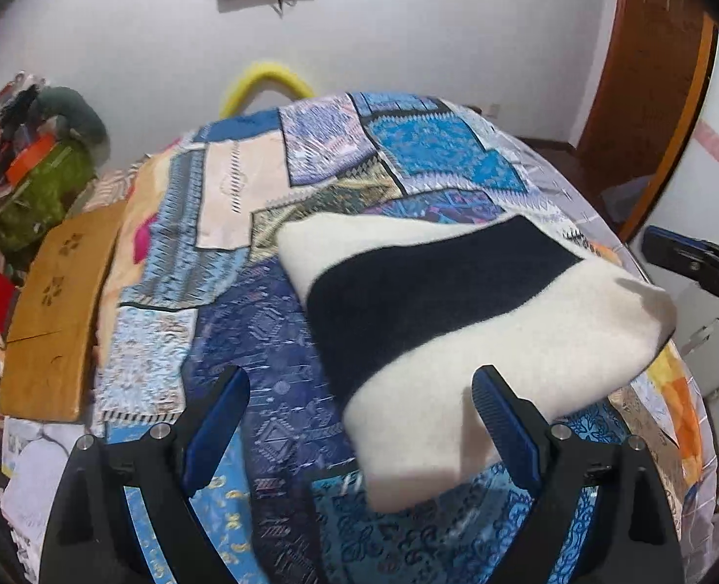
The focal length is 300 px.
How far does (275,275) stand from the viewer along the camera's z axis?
0.304m

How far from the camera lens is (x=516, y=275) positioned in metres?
0.182

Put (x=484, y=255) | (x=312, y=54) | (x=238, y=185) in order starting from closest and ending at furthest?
(x=484, y=255)
(x=238, y=185)
(x=312, y=54)

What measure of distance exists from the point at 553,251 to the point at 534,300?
0.208 feet

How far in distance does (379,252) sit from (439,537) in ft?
0.654

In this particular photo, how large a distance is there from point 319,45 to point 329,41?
0.050 meters

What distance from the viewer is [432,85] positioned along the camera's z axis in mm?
1277

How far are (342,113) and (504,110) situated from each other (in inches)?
58.97

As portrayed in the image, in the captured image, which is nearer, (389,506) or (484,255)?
(389,506)

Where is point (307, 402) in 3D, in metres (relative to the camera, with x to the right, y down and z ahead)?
(-0.042, 0.088, 0.227)

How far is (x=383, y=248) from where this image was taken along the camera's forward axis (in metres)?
0.226

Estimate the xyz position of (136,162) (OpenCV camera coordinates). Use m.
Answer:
(-0.691, -0.396, 0.676)

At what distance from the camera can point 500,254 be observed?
0.204m

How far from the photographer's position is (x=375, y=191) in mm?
416

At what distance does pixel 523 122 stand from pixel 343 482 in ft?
7.114

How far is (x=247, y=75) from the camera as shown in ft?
3.360

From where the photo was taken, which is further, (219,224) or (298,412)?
(219,224)

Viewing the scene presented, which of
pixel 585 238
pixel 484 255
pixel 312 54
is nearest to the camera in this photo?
pixel 484 255

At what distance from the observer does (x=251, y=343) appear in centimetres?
25.7

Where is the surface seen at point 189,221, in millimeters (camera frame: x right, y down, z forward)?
(-275, -113, 423)

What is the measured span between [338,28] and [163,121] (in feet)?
3.020

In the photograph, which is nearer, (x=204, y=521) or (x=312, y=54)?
(x=204, y=521)

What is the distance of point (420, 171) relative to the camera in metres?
0.418
